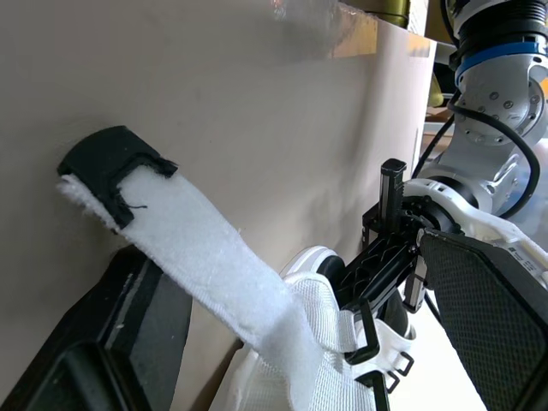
| viewer distance to pixel x=491, y=80 (centimeters) | 23 |
| viewer distance to pixel x=225, y=21 (centimeters) | 11 |
| viewer distance to pixel x=122, y=38 (centimeters) | 8 |
